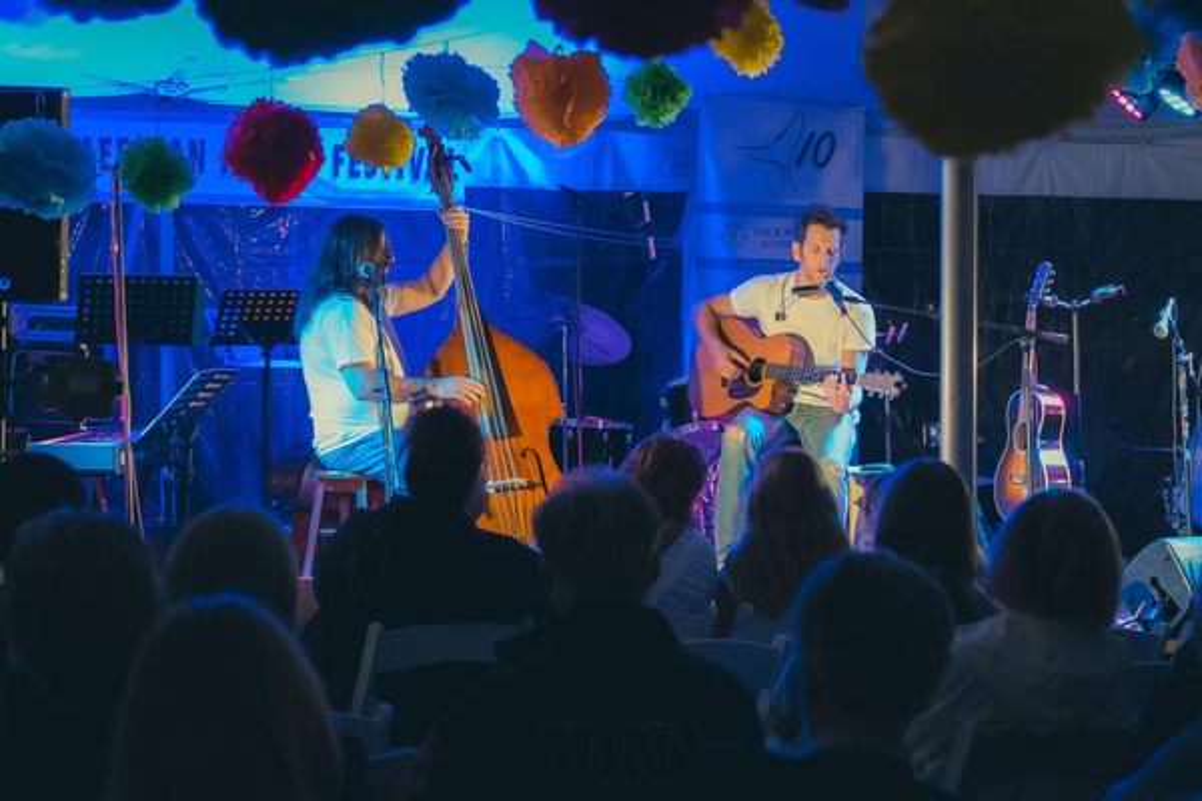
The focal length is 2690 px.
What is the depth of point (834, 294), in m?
14.619
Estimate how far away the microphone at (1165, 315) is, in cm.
1731.7
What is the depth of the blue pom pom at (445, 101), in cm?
912.2
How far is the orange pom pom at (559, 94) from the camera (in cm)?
771.8
